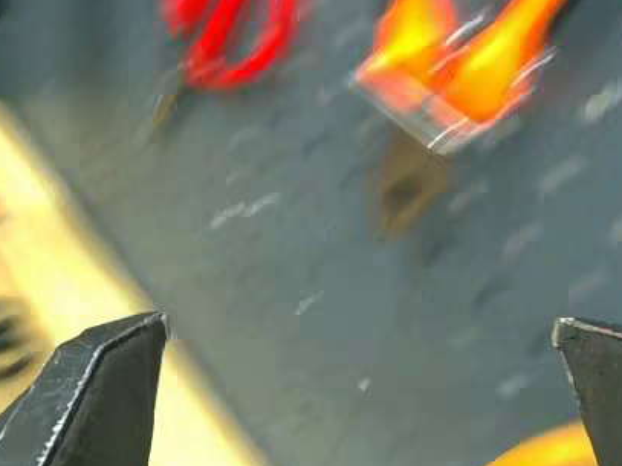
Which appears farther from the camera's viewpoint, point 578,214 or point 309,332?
point 309,332

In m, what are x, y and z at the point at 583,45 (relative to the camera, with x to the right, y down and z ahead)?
(0.076, -0.053, 0.170)

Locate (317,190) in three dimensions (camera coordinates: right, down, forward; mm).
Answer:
(3, -19, 273)

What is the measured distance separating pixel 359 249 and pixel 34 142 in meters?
0.434

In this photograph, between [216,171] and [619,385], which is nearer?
[619,385]

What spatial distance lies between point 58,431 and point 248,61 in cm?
24.1

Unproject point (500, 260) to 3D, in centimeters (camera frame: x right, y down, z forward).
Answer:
(6.6, 1.0, 20.8)

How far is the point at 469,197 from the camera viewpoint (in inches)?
8.31

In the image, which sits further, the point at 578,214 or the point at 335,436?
the point at 335,436

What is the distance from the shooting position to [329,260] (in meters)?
0.278

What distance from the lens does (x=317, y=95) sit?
259 mm

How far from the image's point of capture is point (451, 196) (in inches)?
8.53

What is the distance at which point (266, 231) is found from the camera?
311 millimetres

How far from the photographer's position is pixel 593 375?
96 millimetres

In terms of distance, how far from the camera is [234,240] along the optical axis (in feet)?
1.109

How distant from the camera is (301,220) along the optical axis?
0.287 metres

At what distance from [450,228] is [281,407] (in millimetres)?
174

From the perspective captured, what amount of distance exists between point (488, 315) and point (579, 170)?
64 millimetres

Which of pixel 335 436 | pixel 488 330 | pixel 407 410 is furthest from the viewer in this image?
pixel 335 436

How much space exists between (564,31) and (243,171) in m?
0.179

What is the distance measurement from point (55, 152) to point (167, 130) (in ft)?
0.738

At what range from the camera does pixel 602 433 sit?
0.091m

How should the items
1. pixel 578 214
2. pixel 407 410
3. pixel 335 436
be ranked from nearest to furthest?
pixel 578 214 → pixel 407 410 → pixel 335 436
